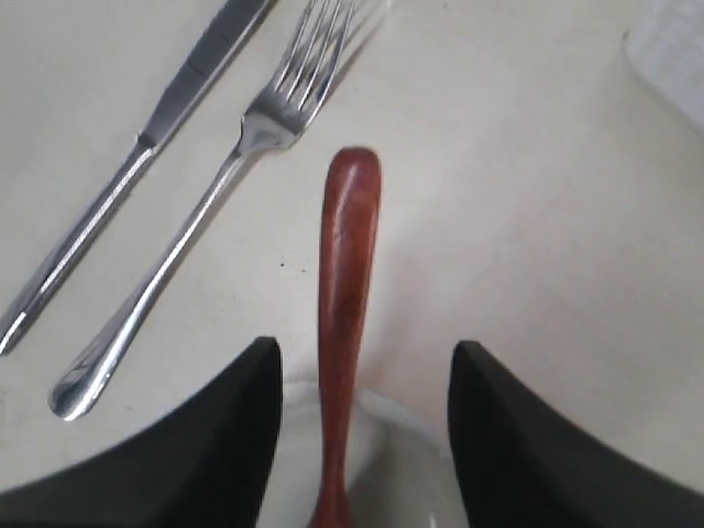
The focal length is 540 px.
Can you tell if the spoon near column 349, row 241 is closer to the camera than the surface at column 446, row 51? (Y/N)

Y.

Does the surface at column 69, row 361 or the surface at column 626, row 376 sit farther from the camera?

The surface at column 69, row 361.

What's the camera depth reading for the surface at column 614, row 172? No need to be exact. Don't use digits.

Twenty centimetres.

Checking: how far is the spoon near column 349, row 241 from the surface at column 626, row 376? No need to be exact. Don't use digits.

Thirteen centimetres.

How far does the surface at column 446, row 51 sit from the surface at column 69, row 361? No need to be exact. Don't use digits.

Twenty centimetres.

Please estimate how far the surface at column 416, row 87 lies from the surface at column 612, row 281. No need to be exact. Don't use digits.

Ten centimetres.

Give me the depth of the surface at column 612, row 281. No need to be exact. Don't use digits.

Twenty centimetres.

